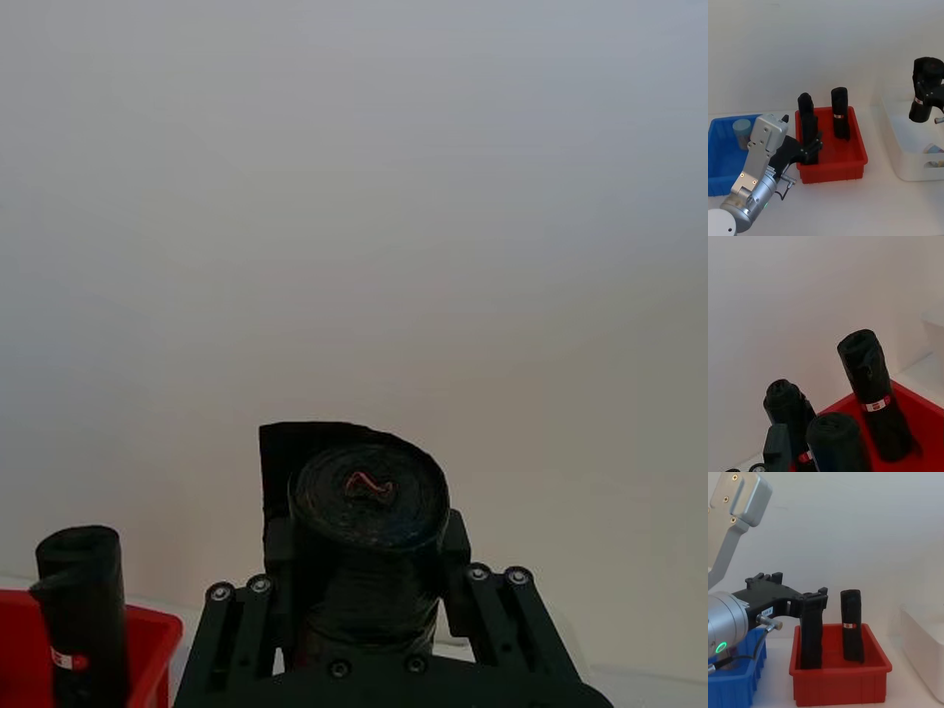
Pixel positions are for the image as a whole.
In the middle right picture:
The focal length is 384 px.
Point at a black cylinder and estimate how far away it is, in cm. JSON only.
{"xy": [842, 461], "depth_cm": 27.1}
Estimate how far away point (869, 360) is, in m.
0.39
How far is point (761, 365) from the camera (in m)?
0.52
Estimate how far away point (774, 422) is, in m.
0.36
